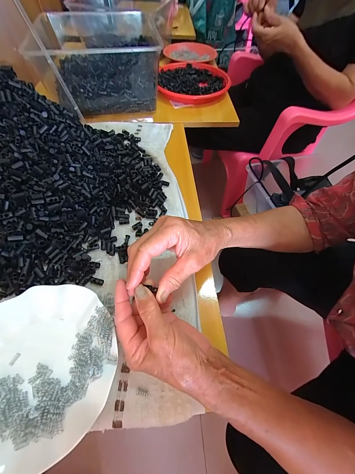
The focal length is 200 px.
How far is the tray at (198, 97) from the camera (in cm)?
66.1
